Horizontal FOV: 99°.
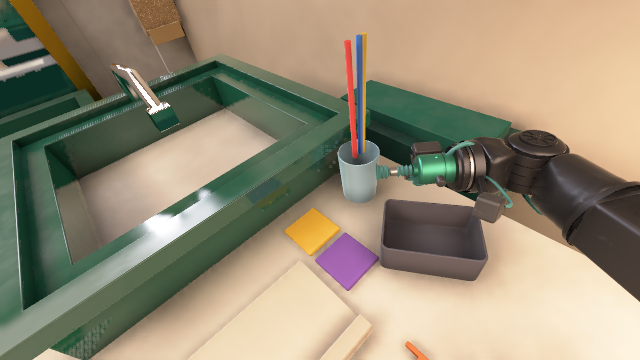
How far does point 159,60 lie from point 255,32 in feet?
3.026

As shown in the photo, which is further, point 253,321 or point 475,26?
point 475,26

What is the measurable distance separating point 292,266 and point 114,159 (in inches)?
22.45

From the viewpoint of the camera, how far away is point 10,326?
27.9cm

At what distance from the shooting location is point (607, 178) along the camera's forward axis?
0.265m

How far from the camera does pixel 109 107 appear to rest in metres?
0.664

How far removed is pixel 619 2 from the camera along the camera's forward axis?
0.397 meters

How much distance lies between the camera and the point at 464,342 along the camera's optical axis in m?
0.323

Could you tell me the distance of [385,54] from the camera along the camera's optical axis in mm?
735

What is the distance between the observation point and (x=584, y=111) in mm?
494

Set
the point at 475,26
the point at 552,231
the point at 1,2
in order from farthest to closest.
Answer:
the point at 1,2, the point at 552,231, the point at 475,26

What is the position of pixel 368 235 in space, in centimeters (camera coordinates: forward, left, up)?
(44.4, -7.8, -9.0)

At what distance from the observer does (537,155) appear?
318mm

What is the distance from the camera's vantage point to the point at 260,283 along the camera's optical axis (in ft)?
1.337

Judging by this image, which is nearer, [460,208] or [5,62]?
[460,208]

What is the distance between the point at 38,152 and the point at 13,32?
3.795 ft

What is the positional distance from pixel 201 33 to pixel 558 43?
5.352ft

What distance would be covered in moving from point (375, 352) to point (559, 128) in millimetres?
546

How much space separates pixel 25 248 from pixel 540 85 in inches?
34.19

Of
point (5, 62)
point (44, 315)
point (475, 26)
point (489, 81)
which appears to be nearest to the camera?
point (44, 315)

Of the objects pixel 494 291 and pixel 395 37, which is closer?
pixel 494 291

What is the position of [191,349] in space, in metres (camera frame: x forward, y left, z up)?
(0.354, 0.166, -0.219)

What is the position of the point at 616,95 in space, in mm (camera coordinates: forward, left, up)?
(452, -488, 139)
